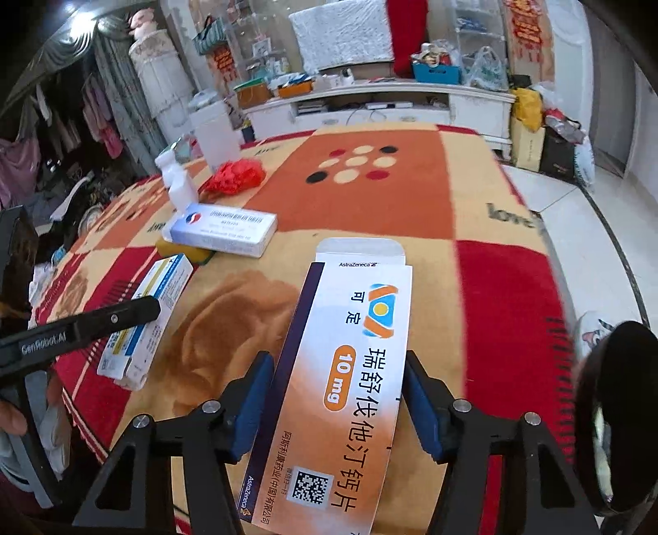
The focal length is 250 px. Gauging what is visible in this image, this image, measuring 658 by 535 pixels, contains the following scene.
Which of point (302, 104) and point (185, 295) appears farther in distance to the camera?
point (302, 104)

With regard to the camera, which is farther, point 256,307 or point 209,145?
point 209,145

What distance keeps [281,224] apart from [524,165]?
1744 mm

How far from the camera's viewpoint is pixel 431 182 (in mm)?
264

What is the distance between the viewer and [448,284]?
17.6 cm

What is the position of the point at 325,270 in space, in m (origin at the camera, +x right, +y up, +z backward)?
(-0.003, 0.011, -0.130)

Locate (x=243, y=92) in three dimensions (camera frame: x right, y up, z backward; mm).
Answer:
(-655, 1491, -1376)

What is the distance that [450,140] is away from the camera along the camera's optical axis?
34.9 cm

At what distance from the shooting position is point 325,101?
1478mm

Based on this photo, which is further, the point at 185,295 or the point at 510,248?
the point at 185,295

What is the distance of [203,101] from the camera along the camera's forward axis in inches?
10.54

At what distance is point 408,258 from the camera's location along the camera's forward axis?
0.652ft

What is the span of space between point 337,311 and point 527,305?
0.149 m

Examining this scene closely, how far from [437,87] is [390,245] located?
5.303ft

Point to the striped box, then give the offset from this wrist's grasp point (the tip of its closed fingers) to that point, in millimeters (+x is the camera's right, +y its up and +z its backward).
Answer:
(164, 283), offset (-134, 43, -42)

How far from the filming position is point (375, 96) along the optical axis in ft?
4.566

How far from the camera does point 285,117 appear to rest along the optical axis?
1.529m

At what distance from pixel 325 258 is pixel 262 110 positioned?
78.11 inches
